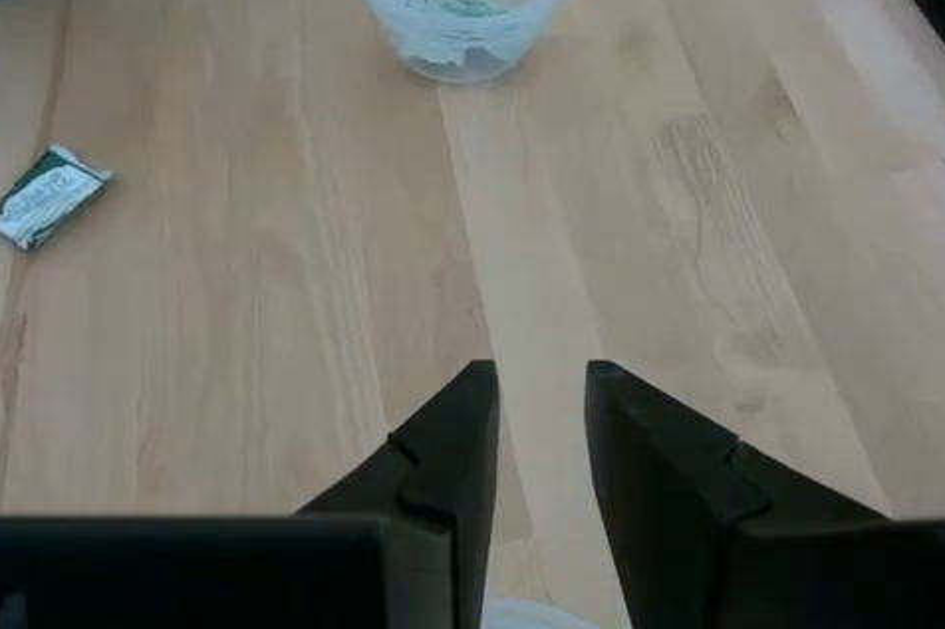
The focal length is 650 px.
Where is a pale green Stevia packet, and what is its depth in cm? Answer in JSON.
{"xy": [60, 183], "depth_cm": 28.7}
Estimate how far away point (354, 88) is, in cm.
33.3
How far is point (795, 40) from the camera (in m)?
0.373
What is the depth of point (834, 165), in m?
0.332
